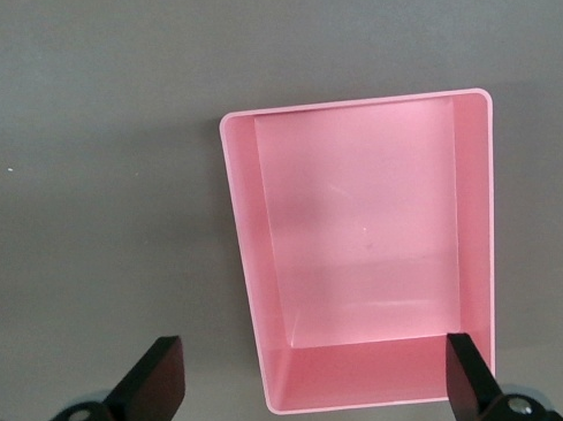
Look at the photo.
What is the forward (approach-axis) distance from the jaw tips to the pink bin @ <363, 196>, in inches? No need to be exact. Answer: ~14in
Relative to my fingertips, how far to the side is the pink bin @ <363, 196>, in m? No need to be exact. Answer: 0.04m to the right
